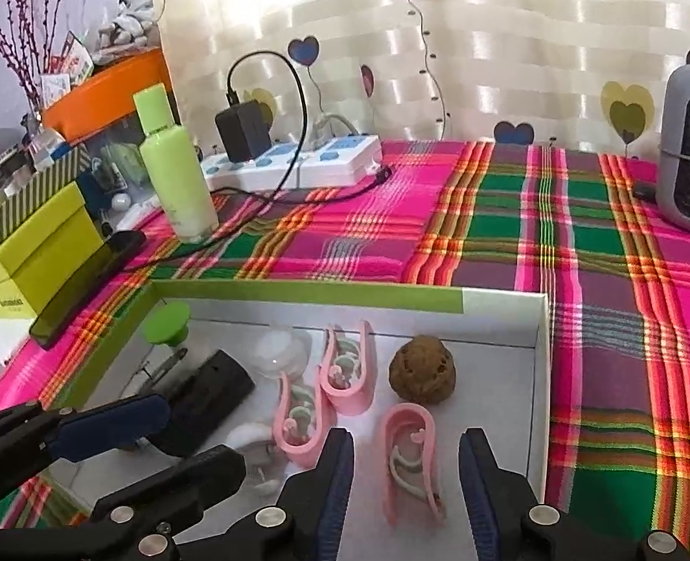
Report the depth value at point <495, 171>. About 34.2 cm.
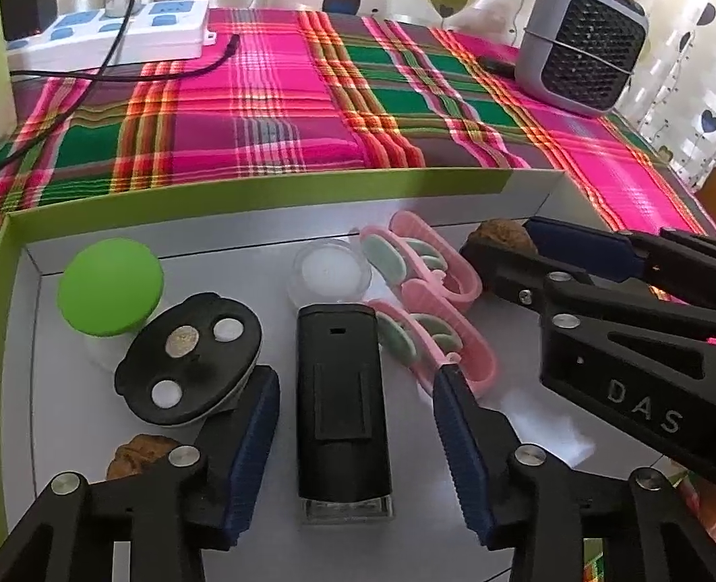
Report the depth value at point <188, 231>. About 13.7 cm.
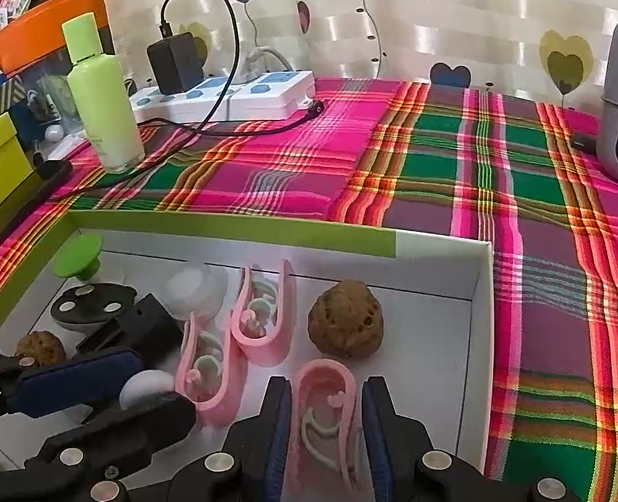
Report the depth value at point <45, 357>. About 14.4 cm.
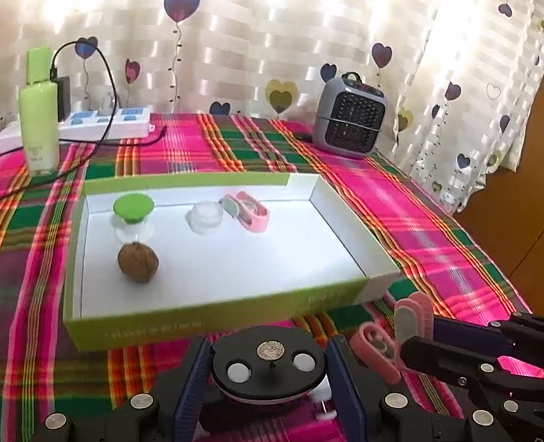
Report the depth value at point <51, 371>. About 12.7 cm.
